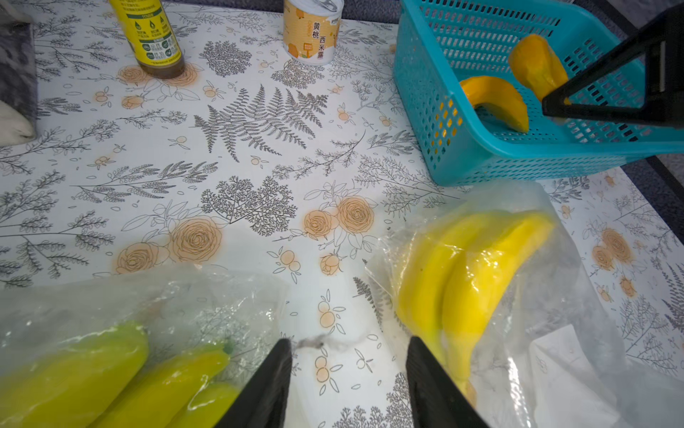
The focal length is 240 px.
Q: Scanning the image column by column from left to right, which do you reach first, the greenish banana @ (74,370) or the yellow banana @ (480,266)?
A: the greenish banana
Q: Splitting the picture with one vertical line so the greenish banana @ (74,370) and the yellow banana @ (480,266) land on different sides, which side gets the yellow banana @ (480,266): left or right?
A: right
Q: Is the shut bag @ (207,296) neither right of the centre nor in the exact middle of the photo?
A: yes
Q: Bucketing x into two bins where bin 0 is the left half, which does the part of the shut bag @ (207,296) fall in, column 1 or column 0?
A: column 0
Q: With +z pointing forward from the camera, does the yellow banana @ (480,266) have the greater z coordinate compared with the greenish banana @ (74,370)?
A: yes
